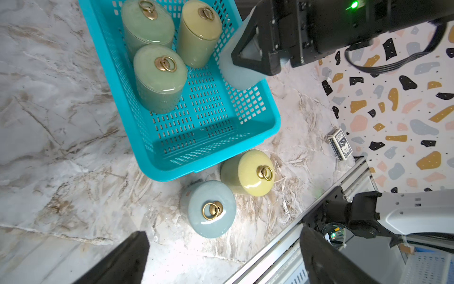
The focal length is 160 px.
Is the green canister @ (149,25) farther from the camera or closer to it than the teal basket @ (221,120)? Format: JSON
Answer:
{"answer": "closer"}
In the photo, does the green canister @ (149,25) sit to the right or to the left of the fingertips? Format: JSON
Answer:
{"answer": "left"}
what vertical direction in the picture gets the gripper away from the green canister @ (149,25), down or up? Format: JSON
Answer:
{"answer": "down"}
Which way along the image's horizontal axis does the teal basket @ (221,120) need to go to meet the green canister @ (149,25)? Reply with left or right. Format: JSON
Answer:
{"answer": "left"}
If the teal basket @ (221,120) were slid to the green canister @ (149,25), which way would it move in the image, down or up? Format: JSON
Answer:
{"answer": "up"}
